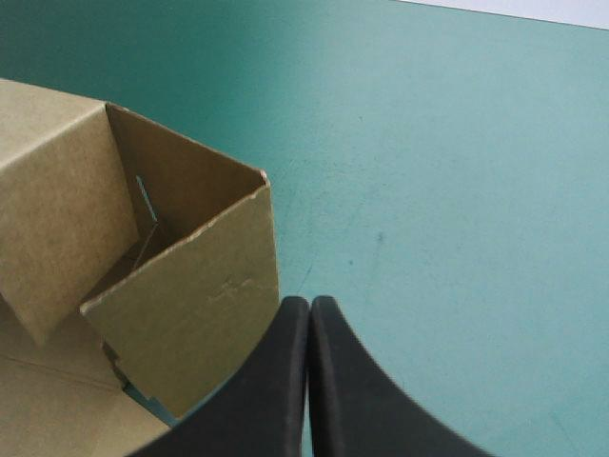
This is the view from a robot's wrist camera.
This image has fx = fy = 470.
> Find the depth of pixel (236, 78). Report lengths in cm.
52.7cm
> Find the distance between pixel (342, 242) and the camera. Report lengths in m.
0.418m
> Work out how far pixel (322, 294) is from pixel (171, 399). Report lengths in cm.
14.4cm
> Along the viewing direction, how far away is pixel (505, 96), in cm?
51.7cm
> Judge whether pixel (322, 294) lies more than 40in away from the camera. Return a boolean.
false
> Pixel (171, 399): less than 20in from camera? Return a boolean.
true
